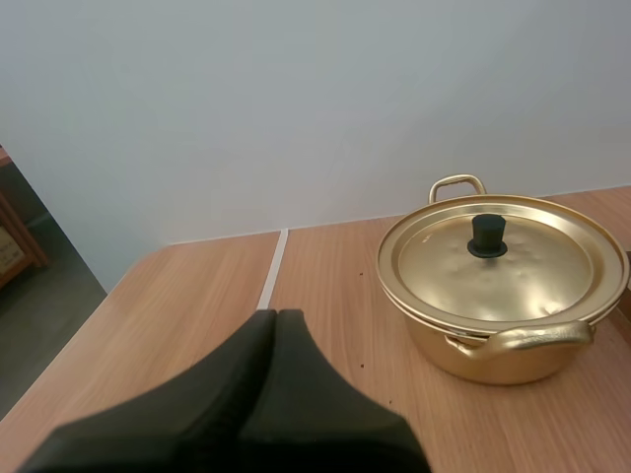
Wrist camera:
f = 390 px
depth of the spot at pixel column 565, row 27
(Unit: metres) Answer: ~0.381 metres
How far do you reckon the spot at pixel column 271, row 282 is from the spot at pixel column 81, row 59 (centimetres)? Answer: ~33.8 centimetres
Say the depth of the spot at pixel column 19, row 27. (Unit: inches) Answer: ~16.6 inches
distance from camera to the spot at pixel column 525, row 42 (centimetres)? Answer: ~39.2 centimetres
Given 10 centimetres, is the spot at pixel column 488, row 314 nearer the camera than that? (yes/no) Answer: no
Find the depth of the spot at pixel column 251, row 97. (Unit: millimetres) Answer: ~445 millimetres
